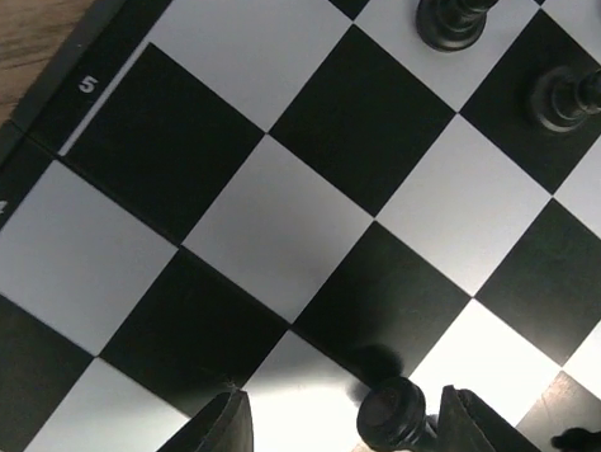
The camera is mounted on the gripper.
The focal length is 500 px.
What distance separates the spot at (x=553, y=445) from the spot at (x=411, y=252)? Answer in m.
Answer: 0.066
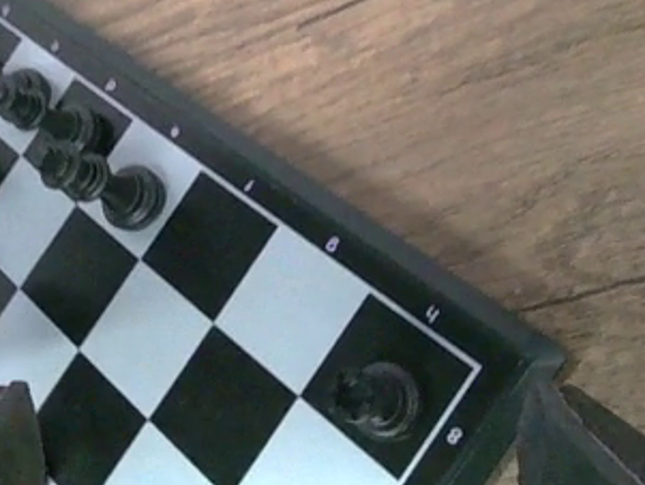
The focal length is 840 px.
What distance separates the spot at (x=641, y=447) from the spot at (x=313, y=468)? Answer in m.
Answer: 0.139
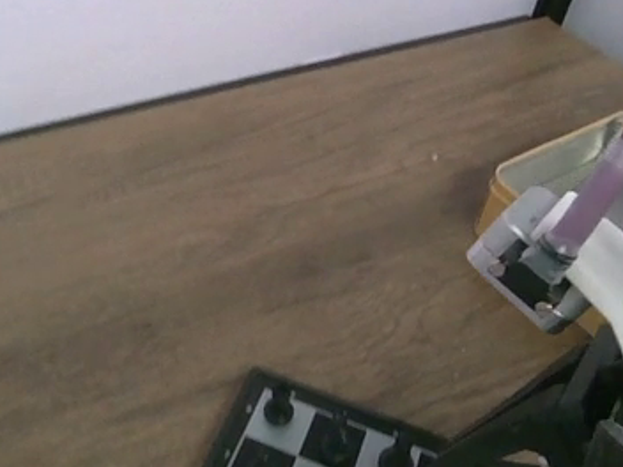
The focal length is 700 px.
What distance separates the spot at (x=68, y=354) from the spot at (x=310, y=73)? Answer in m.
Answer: 0.396
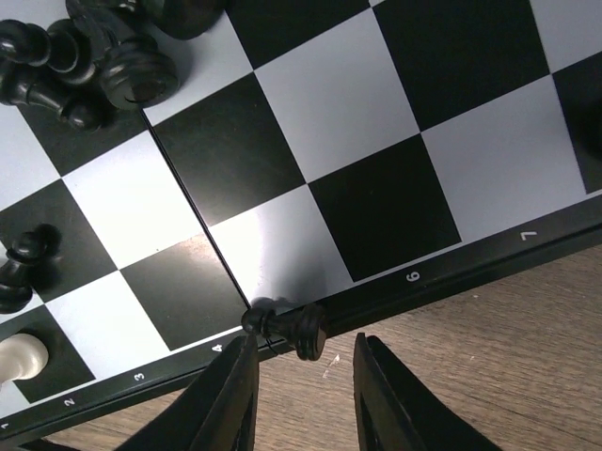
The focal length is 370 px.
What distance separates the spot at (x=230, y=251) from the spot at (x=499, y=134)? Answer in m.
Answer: 0.078
